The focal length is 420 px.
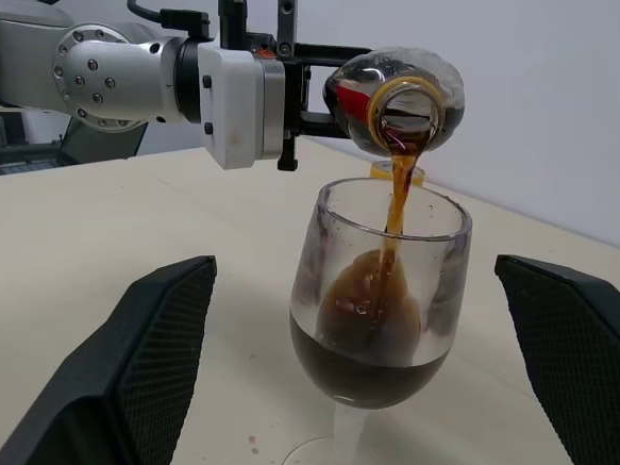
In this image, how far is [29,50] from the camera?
21.6cm

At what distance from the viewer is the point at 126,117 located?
23.0 centimetres

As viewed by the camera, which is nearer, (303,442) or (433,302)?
(433,302)

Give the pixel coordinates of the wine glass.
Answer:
[378, 293]

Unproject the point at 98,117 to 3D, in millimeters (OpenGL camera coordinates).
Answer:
(-118, 64, -233)

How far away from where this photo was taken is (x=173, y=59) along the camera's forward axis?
0.705ft

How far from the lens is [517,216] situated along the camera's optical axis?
631mm

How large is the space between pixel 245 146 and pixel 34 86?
0.416 ft

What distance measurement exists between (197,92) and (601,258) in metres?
0.558

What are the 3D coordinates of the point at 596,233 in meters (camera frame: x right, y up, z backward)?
(0.407, -0.002, -0.587)

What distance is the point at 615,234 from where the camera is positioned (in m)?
0.571

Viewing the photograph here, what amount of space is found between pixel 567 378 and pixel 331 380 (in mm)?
100

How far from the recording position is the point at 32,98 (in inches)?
8.94

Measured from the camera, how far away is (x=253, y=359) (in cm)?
30.2

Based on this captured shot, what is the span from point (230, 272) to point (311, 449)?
0.637 feet

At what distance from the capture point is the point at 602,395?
6.6 cm

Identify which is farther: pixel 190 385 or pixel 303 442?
pixel 303 442

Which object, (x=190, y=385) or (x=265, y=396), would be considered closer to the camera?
(x=190, y=385)
